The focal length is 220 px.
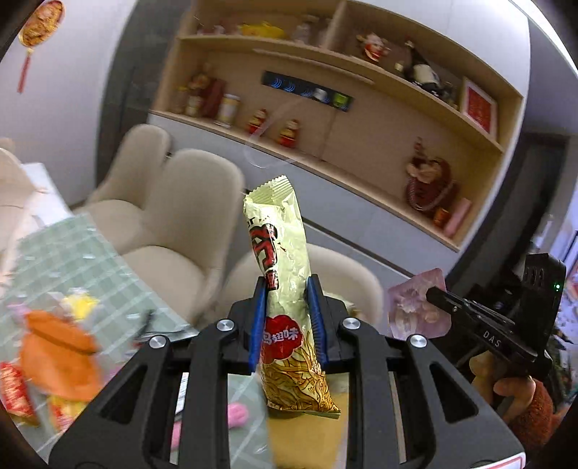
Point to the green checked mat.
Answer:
(72, 252)

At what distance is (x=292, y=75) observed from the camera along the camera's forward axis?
93.3cm

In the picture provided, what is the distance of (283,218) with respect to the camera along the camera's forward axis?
13.3 centimetres

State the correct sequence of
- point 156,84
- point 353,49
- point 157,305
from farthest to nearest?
point 156,84, point 353,49, point 157,305

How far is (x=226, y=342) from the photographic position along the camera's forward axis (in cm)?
7.3

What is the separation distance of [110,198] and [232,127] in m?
0.83

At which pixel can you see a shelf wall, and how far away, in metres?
(361,118), 0.921 metres

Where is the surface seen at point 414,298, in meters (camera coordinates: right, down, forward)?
(0.135, 0.073, 0.200)

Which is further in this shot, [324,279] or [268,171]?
[268,171]

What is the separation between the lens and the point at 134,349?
0.24 m

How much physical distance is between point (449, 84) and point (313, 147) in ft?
2.49

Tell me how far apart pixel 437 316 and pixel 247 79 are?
51.04 inches

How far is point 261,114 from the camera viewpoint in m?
1.01

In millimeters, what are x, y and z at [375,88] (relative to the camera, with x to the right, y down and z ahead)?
(413, -657, 819)

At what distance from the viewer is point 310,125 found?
1009 mm

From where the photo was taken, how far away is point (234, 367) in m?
0.07

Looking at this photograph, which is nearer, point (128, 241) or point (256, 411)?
point (256, 411)

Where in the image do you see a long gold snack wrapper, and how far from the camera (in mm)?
(285,289), 115 mm

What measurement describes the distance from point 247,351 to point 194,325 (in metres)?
0.75

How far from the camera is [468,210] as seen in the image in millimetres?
697
